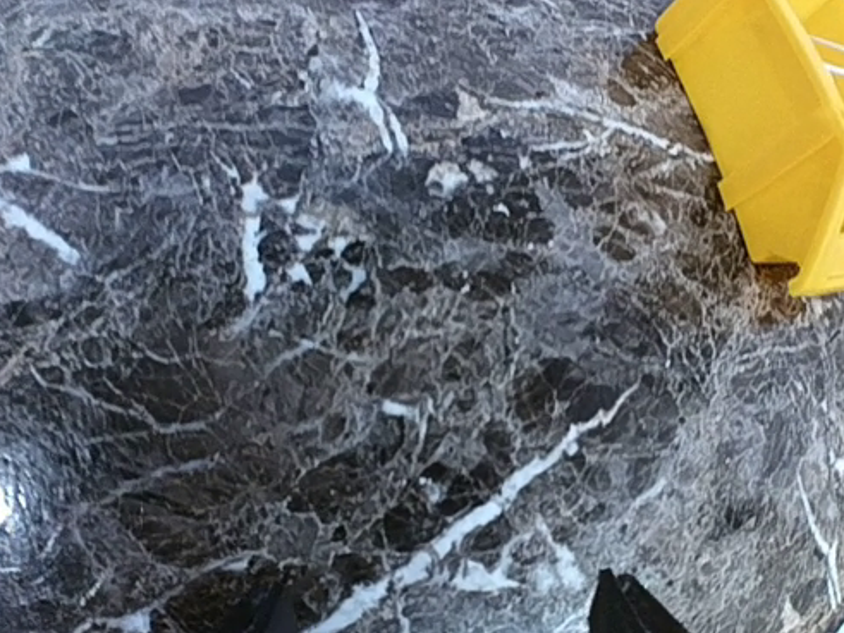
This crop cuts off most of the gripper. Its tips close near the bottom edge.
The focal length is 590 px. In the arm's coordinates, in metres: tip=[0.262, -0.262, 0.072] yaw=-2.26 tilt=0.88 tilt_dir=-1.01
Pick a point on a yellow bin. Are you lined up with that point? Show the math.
Yellow bin: pixel (782, 122)
Where the gripper would land, going straight down: (361, 585)
Offset right in the picture ≈ 0.161 m
Offset up in the picture ≈ 0.164 m
Picture right, in the arm's axes = (cos(yaw), sin(yaw)) = (cos(-2.26), sin(-2.26)) = (-0.636, -0.772)
Picture up, in the arm's axes = (-sin(yaw), cos(yaw)) = (0.772, -0.636)
Move = offset right × picture right + offset up × picture up = 0.161 × (-0.636, -0.772) + 0.164 × (0.772, -0.636) = (0.024, -0.229) m
Goal = tip + move = (0.262, -0.262) + (0.024, -0.229) = (0.286, -0.491) m
Length of the move = √(0.024² + (-0.229)²) = 0.230 m
Lined up (within 0.02 m)? 0.230 ≥ 0.02, so no
